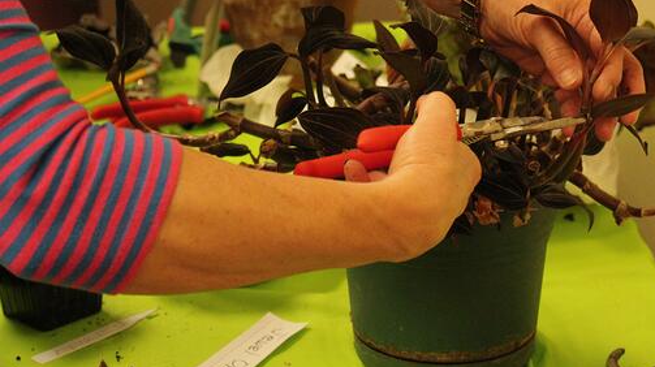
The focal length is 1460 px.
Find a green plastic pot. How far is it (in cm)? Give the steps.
Location: (452, 309)
Edges: (361, 358), (543, 259)
Size in pixels = sqrt((543 - 361)**2 + (358 - 259)**2) = 207 px
Real size ~ 15.3 cm
Depth = focal length * real size / size in pixels = 1460 * 15.3 / 207 = 107.9 cm
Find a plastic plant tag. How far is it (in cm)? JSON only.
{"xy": [241, 354], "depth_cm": 114.4}
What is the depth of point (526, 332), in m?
1.108
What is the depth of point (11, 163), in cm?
80.8
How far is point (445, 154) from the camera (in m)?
0.884
